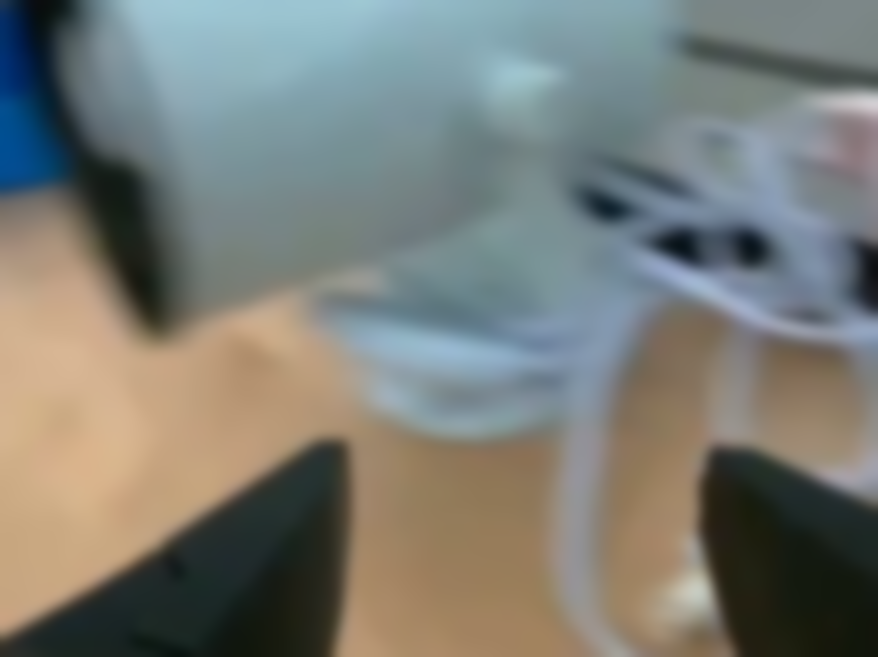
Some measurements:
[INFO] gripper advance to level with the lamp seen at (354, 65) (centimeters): 9.0
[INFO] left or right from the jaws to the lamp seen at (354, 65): left
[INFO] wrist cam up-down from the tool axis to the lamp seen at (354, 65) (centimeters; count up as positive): +4.3
